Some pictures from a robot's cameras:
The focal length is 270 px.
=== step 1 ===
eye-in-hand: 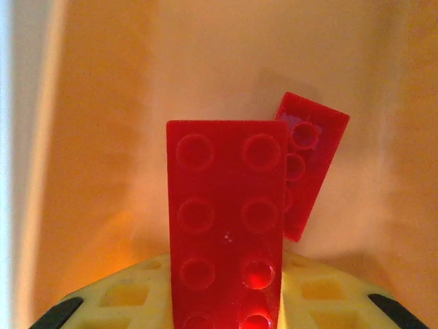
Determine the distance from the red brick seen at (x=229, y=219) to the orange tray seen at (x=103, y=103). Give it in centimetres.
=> 8.5
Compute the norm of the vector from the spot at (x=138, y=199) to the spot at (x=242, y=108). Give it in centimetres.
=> 7.8
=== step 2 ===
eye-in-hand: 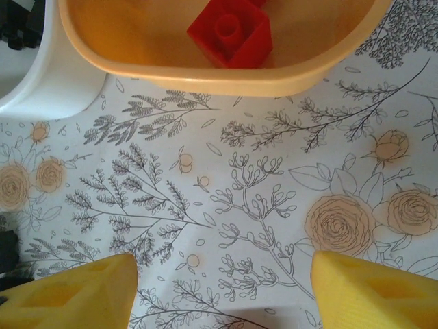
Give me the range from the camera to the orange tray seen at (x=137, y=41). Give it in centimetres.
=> 19.0
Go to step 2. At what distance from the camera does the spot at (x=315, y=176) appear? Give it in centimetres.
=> 16.6
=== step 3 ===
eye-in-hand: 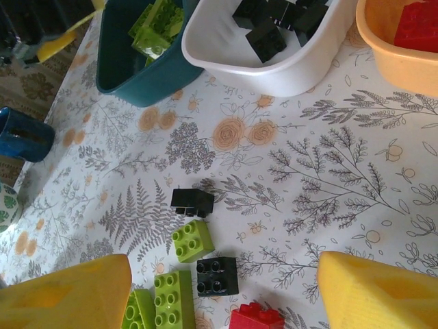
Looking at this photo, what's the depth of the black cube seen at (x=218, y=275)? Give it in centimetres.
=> 23.1
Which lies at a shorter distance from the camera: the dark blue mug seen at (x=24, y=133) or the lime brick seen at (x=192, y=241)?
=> lime brick
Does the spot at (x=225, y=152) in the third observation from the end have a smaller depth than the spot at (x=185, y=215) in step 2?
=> Yes.
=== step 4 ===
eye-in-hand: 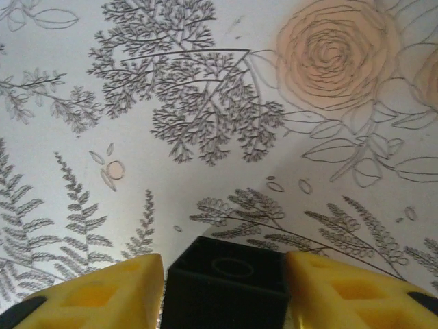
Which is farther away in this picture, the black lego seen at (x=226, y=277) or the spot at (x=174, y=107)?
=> spot at (x=174, y=107)
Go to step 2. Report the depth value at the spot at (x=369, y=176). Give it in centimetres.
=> 15.8
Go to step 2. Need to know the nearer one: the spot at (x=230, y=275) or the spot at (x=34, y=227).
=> spot at (x=230, y=275)
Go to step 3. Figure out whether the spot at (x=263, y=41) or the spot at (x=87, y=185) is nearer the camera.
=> spot at (x=263, y=41)
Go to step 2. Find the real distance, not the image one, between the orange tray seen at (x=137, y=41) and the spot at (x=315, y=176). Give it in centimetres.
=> 15.5
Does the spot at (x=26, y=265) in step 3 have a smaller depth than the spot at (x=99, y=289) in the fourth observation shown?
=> No.
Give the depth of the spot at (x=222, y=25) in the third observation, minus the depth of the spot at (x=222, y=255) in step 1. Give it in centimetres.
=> 26.1
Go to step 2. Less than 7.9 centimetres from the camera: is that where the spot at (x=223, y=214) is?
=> No.
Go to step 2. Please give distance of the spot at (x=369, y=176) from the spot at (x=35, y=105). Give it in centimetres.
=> 21.0
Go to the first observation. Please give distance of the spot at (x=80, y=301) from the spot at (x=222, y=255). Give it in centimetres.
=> 3.5
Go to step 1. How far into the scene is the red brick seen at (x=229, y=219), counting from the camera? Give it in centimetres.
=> 6.6
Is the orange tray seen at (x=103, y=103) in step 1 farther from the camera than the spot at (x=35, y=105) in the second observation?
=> No.
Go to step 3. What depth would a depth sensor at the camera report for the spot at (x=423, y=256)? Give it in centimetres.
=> 17.9
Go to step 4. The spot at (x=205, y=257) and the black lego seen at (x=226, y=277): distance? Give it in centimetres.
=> 1.0
